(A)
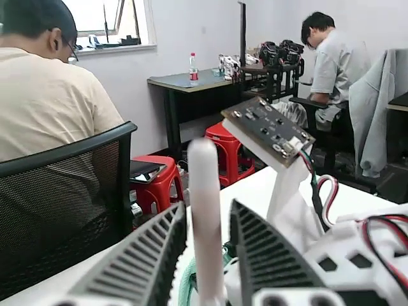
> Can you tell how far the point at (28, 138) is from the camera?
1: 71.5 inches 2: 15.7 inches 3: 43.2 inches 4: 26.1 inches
4
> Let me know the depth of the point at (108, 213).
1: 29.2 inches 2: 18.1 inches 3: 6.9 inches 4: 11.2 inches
1
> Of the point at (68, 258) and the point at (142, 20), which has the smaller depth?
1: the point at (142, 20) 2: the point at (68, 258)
2
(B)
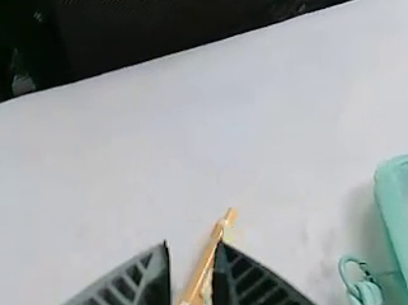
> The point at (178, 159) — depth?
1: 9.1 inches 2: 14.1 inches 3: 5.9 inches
2
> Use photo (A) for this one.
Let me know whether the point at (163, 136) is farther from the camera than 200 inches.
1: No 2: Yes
1
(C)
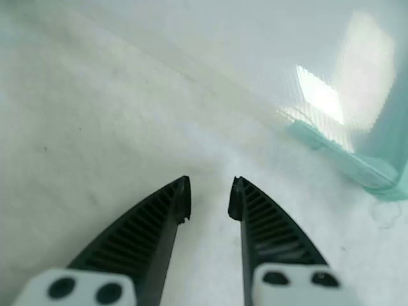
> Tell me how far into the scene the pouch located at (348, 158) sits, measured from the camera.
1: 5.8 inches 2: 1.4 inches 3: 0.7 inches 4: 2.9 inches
1
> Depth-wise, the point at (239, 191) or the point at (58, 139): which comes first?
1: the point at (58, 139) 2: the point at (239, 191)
2
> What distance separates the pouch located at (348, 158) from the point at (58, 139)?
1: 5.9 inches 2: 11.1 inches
1
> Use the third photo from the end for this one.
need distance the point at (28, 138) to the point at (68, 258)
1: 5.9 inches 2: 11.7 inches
2
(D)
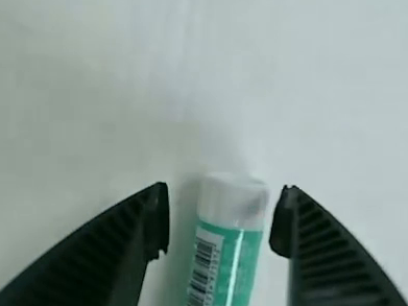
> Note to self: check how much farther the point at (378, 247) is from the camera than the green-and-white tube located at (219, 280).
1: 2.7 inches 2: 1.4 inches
2
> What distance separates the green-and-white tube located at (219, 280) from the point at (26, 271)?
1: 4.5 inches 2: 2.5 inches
2
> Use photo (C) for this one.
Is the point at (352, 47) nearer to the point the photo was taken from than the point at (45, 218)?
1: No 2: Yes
1
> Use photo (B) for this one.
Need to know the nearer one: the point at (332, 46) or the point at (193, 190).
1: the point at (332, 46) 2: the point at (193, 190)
2
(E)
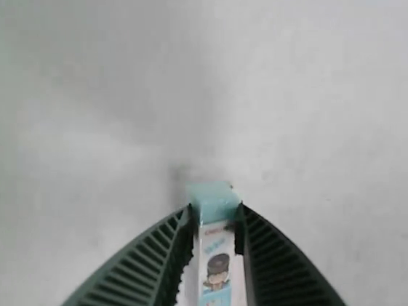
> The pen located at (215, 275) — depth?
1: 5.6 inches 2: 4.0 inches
1
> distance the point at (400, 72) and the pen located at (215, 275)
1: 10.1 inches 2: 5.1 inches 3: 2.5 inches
2
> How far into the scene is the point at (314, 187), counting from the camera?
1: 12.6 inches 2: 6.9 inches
2
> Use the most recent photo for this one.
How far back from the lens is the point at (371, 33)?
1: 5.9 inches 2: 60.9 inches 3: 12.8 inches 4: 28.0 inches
1
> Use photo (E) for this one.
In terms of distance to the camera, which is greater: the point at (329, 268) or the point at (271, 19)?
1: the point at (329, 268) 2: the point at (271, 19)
1
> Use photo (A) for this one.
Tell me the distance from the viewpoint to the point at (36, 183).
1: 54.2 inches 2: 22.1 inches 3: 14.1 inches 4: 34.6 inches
2
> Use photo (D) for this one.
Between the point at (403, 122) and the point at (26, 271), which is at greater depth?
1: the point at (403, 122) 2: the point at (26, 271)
1
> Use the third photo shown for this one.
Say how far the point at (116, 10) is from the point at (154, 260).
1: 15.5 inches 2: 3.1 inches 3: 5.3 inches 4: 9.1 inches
3
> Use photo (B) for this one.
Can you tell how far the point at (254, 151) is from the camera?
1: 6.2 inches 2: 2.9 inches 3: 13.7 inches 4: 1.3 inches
3
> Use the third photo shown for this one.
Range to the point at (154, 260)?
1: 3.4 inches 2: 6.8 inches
1
